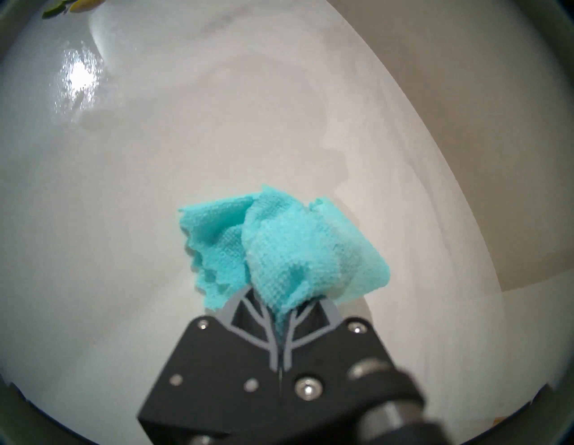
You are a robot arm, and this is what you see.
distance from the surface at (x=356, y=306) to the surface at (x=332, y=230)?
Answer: 10.9 cm
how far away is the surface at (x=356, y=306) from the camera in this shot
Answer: 17.7 cm
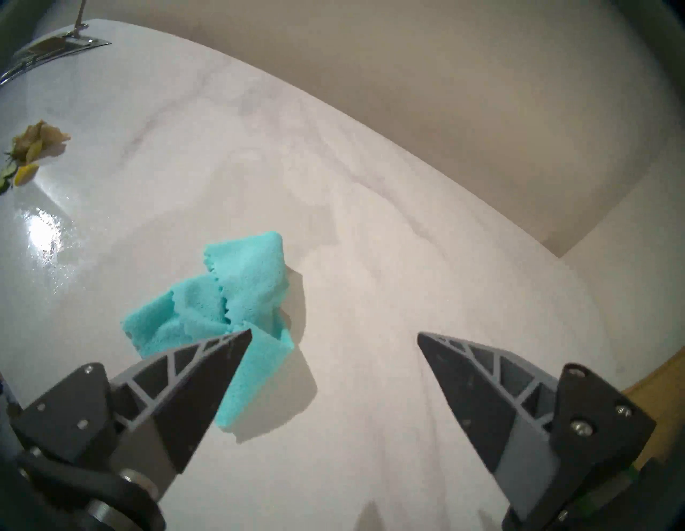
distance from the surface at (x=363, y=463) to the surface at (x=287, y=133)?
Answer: 53.4 cm
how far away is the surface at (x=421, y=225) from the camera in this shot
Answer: 47.4 cm
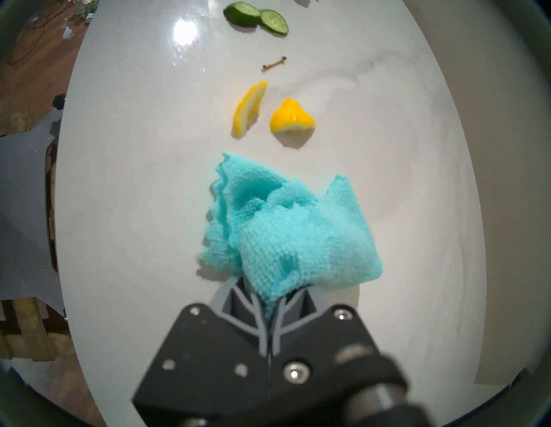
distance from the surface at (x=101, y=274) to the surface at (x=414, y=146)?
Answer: 35.2 cm
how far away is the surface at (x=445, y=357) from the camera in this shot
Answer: 27.2 cm
